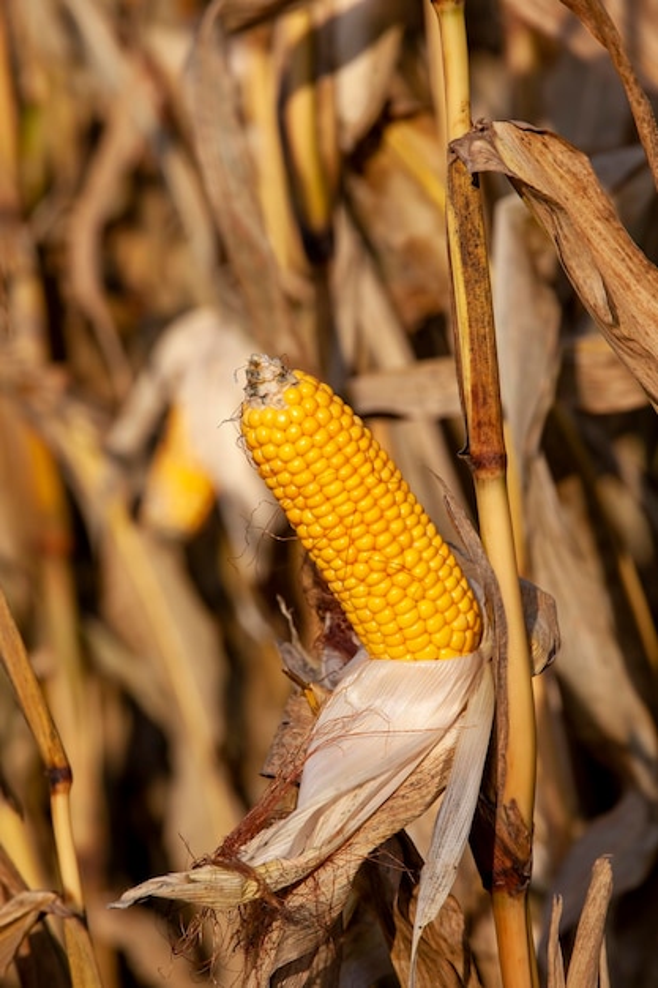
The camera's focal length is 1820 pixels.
the corn cob at 358,518 grip opening ... 4.6 cm.
gripper opening for the corn husk at 358,797 ... 8.1 cm.
